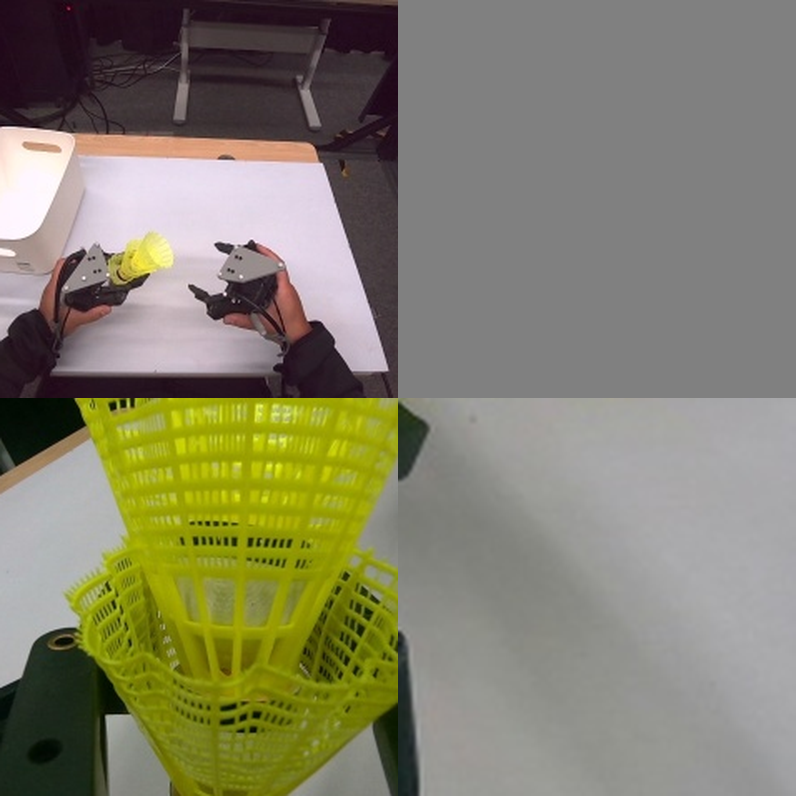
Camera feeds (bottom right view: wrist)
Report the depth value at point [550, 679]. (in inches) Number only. 9.3
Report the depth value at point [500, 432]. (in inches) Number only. 12.3
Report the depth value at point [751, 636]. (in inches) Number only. 10.4
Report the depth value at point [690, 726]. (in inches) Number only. 9.2
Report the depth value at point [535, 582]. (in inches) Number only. 10.3
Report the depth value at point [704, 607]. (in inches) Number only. 10.6
